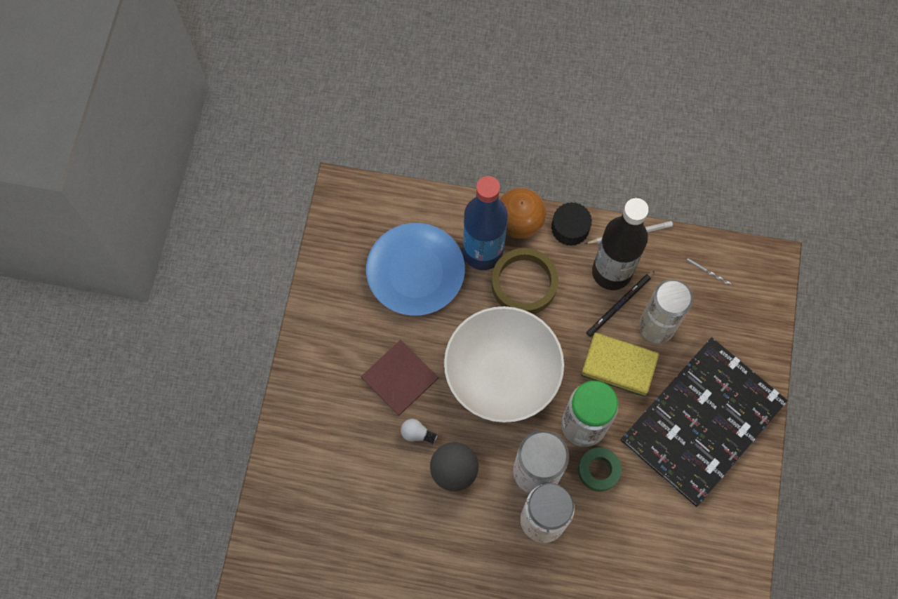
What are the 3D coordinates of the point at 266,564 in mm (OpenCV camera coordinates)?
(-248, 359, 1538)

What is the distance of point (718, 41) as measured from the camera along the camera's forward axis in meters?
2.78

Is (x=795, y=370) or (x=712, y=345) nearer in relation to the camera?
(x=712, y=345)

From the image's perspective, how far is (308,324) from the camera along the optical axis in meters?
1.65

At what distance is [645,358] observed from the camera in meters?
1.61

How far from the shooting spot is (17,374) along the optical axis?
8.229 ft

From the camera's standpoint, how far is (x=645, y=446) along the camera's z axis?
5.170ft

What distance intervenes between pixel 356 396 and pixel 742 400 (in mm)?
545

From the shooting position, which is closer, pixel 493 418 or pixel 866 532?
pixel 493 418

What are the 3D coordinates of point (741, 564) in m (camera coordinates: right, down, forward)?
(0.397, 0.360, 1.537)

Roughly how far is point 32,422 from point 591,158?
1397 mm

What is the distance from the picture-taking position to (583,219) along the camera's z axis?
5.470 ft

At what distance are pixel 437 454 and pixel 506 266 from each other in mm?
312

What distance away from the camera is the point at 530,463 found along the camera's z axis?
1459 mm

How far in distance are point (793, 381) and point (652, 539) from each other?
42.46 inches

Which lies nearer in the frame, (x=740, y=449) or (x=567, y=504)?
(x=567, y=504)

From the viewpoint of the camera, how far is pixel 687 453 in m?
1.57
